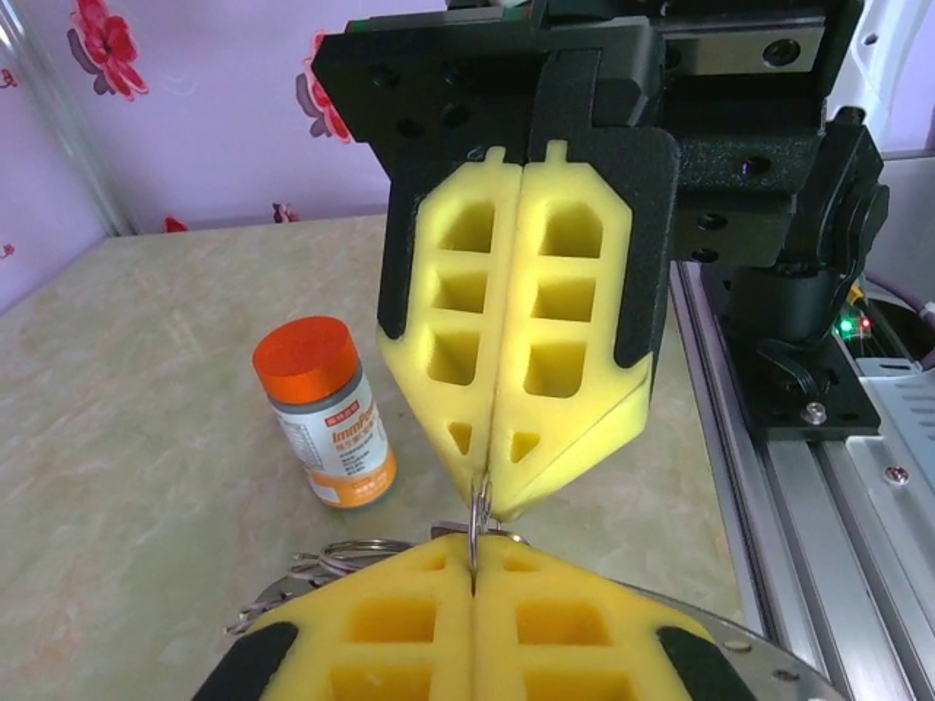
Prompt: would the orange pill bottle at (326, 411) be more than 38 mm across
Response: yes

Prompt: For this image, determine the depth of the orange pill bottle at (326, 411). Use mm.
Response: Roughly 293 mm.

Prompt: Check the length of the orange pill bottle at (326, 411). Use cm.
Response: I'd guess 11 cm.

